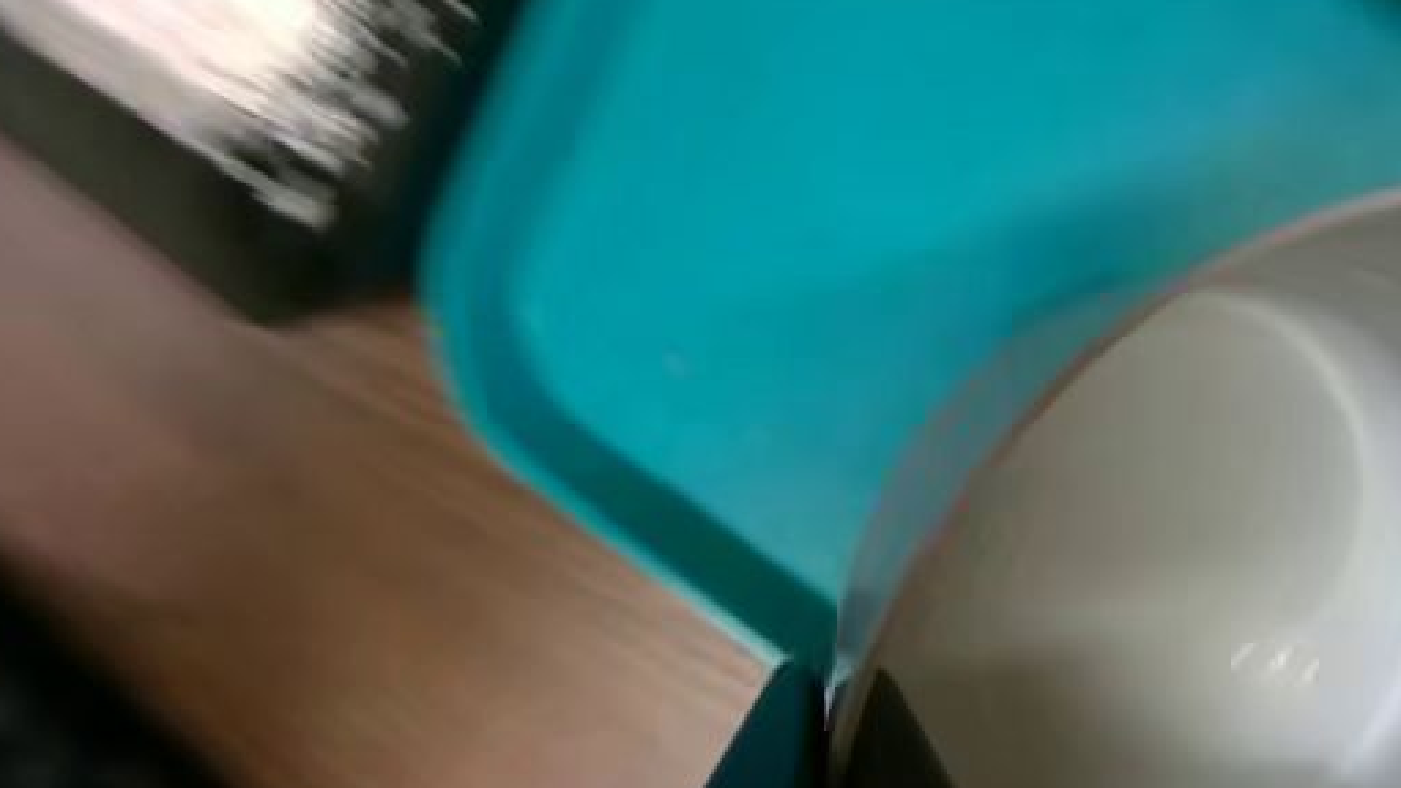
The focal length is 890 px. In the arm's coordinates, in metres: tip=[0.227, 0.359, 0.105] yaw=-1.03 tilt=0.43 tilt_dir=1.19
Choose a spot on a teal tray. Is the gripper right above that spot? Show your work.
Teal tray: pixel (876, 121)
Where the gripper would land: (959, 504)
Offset right in the image: about -0.020 m
Offset up in the image: about 0.085 m
Image right, in the arm's axes = (cos(yaw), sin(yaw)) = (cos(-1.03), sin(-1.03)) = (0.515, -0.857)
Image up, in the arm's axes = (-sin(yaw), cos(yaw)) = (0.857, 0.515)
Move = offset right * image right + offset up * image up = -0.020 * (0.515, -0.857) + 0.085 * (0.857, 0.515) = (0.063, 0.061) m
Goal = tip + move = (0.227, 0.359) + (0.063, 0.061) = (0.290, 0.420) m
Distance to move = sqrt(0.063^2 + 0.061^2) = 0.088 m
Lined up (within 0.02 m)? 0.088 >= 0.02, so no
